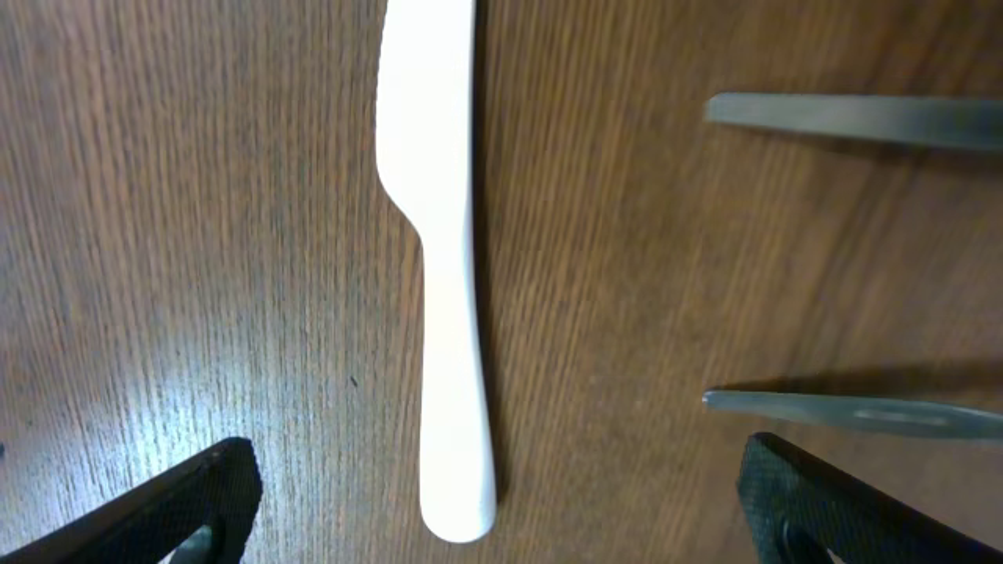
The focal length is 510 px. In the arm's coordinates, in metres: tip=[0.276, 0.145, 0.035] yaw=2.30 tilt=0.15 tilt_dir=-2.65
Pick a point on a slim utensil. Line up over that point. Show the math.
Slim utensil: pixel (934, 122)
Spot straight below the gripper: (493, 353)
Error right in the picture ≈ 0.106 m
Error up in the picture ≈ 0.063 m
Picture right, in the arm's axes = (cos(yaw), sin(yaw)) = (cos(2.30), sin(2.30)) = (-0.666, 0.746)
Picture up, in the arm's axes = (-sin(yaw), cos(yaw)) = (-0.746, -0.666)
Move = error right · picture right + error up · picture up = 0.106 · (-0.666, 0.746) + 0.063 · (-0.746, -0.666) = (-0.118, 0.037) m
Goal = tip + move = (0.276, 0.145) + (-0.118, 0.037) = (0.158, 0.182) m
Distance to move = √((-0.118)² + 0.037²) = 0.124 m
Lined up before moving (within 0.02 m)? 0.124 ≥ 0.02, so no
